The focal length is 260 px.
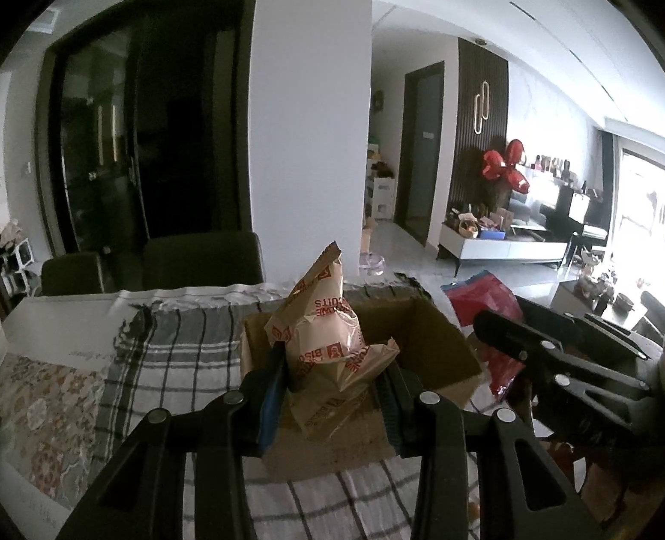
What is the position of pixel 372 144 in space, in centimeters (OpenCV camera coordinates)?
(60.8, -194.3, 370.4)

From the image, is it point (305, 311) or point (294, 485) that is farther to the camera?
point (294, 485)

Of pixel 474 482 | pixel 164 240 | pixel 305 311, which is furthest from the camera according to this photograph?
pixel 164 240

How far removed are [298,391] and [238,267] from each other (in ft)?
1.988

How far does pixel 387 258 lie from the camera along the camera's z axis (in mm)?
2513

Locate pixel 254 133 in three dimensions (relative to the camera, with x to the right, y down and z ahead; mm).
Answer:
(-368, -654, 1101)

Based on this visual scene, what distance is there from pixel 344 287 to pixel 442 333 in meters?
0.352

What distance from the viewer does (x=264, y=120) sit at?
107.8 centimetres

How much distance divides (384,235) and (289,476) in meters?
2.967

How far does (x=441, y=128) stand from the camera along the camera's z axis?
89.41 inches

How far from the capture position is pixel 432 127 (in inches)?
95.88

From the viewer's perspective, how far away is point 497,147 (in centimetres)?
205.0

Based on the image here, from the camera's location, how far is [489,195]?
88.93 inches

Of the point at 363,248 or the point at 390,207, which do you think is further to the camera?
the point at 390,207

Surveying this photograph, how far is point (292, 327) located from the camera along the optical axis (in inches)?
3.95

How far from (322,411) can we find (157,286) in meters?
0.700

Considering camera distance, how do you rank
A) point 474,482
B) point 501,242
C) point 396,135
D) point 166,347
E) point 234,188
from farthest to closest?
point 396,135
point 501,242
point 234,188
point 166,347
point 474,482

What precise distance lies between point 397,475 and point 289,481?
0.432ft

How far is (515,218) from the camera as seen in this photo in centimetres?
241.5

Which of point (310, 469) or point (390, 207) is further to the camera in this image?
point (390, 207)

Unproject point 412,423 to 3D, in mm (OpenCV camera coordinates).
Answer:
(25, 46, 67)

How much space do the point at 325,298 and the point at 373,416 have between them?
13.3 cm

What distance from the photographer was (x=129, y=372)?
341 millimetres
